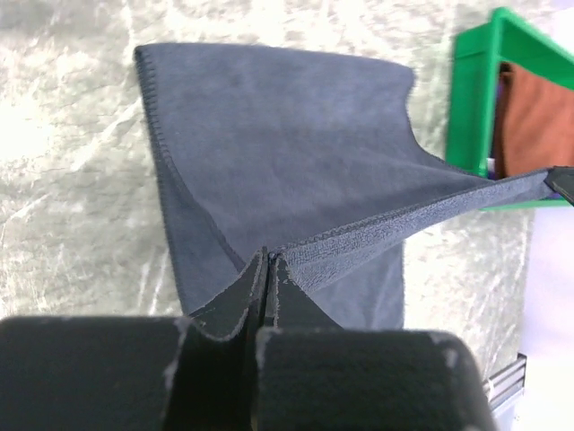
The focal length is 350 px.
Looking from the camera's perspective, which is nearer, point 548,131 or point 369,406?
point 369,406

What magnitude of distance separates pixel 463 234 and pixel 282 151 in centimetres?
36.6

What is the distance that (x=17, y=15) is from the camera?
0.211 m

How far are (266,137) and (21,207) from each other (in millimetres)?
189

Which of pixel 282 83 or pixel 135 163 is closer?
pixel 135 163

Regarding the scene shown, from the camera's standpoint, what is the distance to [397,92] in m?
0.408

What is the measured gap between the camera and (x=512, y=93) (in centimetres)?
44.0

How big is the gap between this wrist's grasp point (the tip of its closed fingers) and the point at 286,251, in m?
0.016

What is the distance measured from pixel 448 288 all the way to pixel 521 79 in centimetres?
30.7

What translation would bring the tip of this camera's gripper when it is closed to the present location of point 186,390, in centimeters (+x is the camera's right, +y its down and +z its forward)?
(-0.5, 0.1, -11.1)

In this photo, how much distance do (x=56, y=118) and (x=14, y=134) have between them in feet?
0.083

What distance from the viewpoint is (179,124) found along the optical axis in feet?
0.887

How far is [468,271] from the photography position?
56.7 centimetres

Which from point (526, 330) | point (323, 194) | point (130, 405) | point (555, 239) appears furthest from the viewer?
point (526, 330)

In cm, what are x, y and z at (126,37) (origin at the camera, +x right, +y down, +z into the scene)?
(-11.3, -12.7, 24.5)

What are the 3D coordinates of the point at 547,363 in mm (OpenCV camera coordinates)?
(550, 305, 730)

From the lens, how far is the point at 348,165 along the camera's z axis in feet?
1.190

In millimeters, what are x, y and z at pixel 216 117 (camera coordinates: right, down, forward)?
(-57, -82, 287)

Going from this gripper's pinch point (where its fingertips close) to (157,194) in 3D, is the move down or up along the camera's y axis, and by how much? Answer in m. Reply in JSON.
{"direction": "up", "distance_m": 0.036}

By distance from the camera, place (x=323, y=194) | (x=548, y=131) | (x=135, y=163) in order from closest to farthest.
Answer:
1. (x=135, y=163)
2. (x=323, y=194)
3. (x=548, y=131)

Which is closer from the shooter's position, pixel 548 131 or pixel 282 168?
pixel 282 168

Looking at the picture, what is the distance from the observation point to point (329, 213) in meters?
0.344

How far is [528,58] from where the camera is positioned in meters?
0.535

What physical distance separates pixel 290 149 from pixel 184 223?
0.119 m

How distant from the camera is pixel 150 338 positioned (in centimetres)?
3.3

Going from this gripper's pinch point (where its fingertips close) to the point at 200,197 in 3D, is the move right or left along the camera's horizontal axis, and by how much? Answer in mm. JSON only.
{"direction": "left", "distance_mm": 63}

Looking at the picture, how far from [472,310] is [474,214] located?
16.6cm
